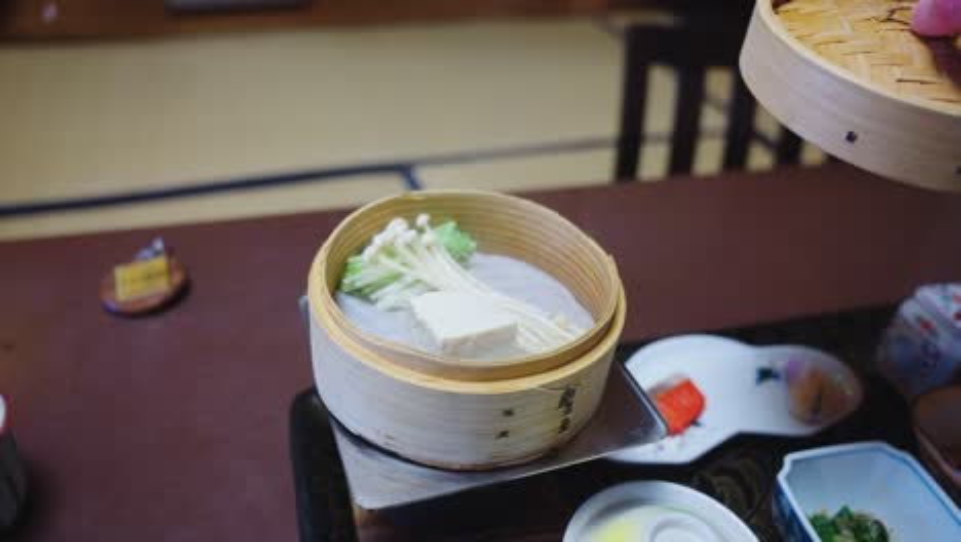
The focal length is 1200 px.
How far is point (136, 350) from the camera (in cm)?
84.9
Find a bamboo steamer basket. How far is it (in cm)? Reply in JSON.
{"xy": [452, 384], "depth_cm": 62.7}
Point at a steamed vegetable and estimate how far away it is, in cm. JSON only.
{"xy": [440, 272], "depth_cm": 72.5}
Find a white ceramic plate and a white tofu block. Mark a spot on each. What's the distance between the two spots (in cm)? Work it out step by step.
White ceramic plate: pixel (729, 393), depth ≈ 80.9 cm
White tofu block: pixel (465, 323), depth ≈ 66.1 cm
Offset in the image plane ≈ 18.4 cm
Depth offset = 80.9 − 66.1 = 14.8 cm
Total distance = √(offset in the image plane² + depth offset²) = √(18.4² + 14.8²) = 23.6 cm
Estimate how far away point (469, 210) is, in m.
0.770
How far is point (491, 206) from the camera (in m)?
0.765
